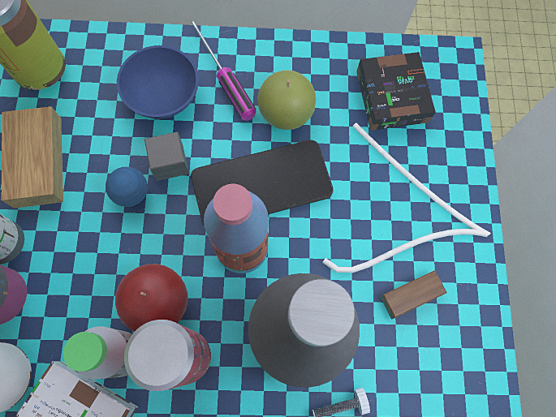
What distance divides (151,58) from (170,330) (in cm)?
34.4

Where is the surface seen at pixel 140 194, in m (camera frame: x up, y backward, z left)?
(0.015, -0.531, 0.144)

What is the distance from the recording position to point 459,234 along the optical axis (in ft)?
1.810

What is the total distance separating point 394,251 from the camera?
0.543m

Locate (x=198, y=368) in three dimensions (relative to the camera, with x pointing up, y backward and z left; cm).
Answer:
(-13.7, -43.0, 6.8)

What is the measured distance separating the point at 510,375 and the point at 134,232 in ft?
1.384

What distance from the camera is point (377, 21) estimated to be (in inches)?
40.49

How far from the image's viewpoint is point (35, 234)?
1.792 ft

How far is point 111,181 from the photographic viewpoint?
52.3cm

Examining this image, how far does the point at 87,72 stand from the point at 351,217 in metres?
0.356

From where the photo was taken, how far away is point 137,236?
1.798 ft

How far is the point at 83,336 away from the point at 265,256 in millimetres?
196

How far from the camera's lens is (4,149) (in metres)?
0.545

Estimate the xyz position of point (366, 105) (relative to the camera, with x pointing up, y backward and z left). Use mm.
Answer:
(121, -591, -104)

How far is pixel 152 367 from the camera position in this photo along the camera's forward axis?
1.250 feet

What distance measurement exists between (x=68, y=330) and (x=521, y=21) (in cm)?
166.1

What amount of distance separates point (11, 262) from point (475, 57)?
0.586 metres

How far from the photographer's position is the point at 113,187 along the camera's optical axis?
52.2 cm
